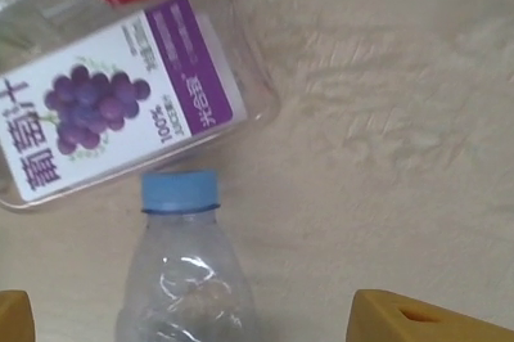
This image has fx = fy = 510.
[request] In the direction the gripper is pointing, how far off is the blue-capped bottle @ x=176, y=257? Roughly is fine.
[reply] around 10 cm
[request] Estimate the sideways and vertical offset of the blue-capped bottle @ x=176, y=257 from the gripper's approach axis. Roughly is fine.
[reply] 1 cm left and 7 cm down
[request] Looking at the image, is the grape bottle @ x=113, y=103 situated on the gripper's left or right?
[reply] left
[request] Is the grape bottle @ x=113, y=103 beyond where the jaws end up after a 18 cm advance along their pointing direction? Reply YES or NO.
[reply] NO
